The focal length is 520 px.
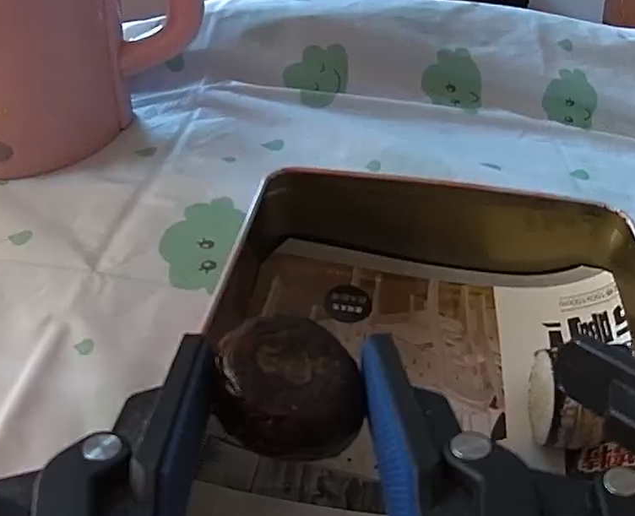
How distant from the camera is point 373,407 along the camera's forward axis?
104 mm

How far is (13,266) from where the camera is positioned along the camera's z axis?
0.703 ft

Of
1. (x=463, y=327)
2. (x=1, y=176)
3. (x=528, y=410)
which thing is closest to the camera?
(x=528, y=410)

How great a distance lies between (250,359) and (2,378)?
4.87 inches

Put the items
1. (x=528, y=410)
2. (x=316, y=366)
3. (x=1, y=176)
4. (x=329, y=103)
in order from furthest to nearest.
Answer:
(x=329, y=103), (x=1, y=176), (x=528, y=410), (x=316, y=366)

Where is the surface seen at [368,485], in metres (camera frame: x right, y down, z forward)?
(0.016, 0.070, 0.148)

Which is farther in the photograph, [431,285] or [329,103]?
[329,103]

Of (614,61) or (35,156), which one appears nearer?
(35,156)

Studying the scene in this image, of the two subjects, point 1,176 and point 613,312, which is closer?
point 613,312

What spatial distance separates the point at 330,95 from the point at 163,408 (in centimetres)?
27.9

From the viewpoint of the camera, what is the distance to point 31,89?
0.249 metres

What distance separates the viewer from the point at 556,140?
1.037 feet

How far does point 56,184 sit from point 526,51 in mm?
334

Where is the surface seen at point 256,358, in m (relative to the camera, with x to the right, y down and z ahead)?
(-0.013, 0.021, 0.108)

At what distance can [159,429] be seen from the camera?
0.084 m

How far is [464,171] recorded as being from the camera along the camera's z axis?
274 millimetres

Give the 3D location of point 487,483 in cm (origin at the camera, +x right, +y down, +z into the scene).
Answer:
(2.6, 3.5, 7.1)

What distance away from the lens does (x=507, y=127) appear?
323 mm

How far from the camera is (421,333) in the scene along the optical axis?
19.5cm

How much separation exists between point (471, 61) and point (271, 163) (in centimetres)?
17.0

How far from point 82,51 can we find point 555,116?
1.059ft

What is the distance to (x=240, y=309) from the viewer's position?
185 mm

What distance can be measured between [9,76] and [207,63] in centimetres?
14.8
